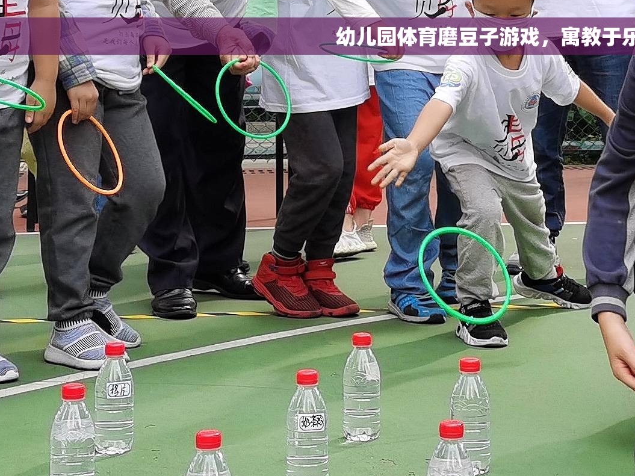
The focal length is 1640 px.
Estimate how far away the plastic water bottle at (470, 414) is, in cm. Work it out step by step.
Opposite edges: (476, 357), (477, 473)
True span ≈ 29.9 cm
Apparent span = √((477 − 476)² + (473 − 357)²) = 116 px
Distance = focal length × true span ÷ apparent span = 1640 × 29.9 ÷ 116 = 422.7 cm
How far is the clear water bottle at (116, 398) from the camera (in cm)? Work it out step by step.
Opposite edges: (114, 341), (113, 455)
True span ≈ 29.3 cm
Apparent span = √((114 − 113)² + (455 − 341)²) = 114 px
Distance = focal length × true span ÷ apparent span = 1640 × 29.3 ÷ 114 = 421.5 cm
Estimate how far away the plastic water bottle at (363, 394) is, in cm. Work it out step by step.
Opposite edges: (361, 332), (361, 442)
True span ≈ 29.6 cm
Apparent span = 442 − 332 = 110 px
Distance = focal length × true span ÷ apparent span = 1640 × 29.6 ÷ 110 = 441.3 cm
